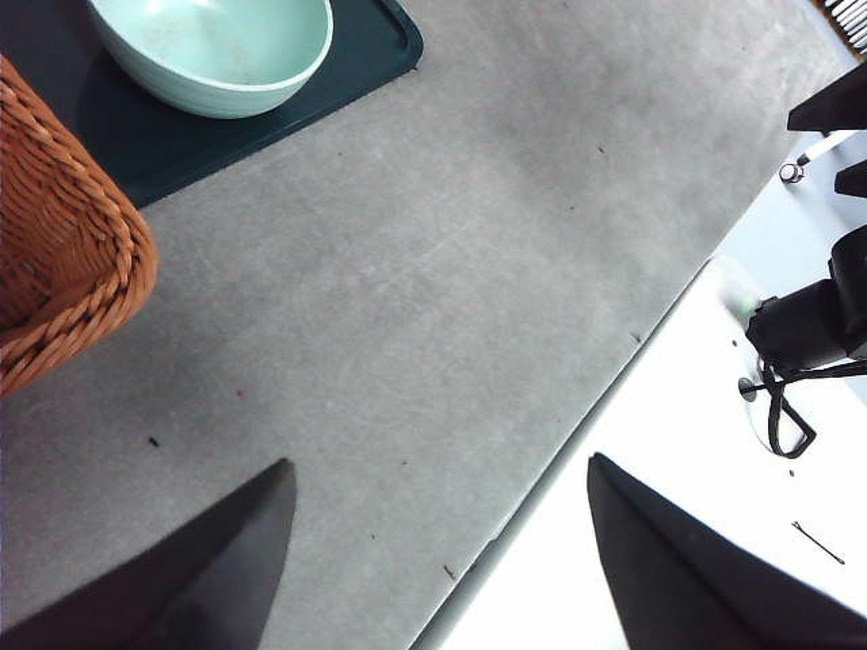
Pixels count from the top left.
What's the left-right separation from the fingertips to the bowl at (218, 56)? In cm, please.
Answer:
13.2cm left
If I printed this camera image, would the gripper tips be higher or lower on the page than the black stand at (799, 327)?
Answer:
lower
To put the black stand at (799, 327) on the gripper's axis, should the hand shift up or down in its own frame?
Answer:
down
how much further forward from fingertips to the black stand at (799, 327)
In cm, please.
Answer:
32.9cm
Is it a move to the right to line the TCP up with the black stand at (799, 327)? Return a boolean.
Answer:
true
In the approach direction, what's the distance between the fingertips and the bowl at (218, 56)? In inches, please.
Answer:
11.3in
